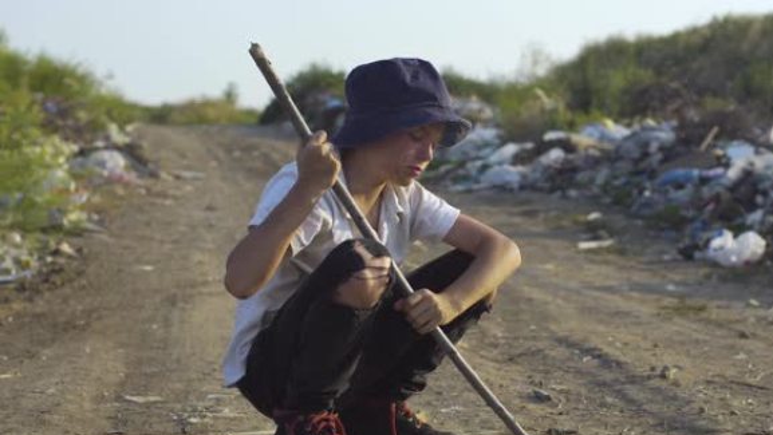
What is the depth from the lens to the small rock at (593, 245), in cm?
1204.7
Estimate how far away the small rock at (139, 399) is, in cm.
555.9
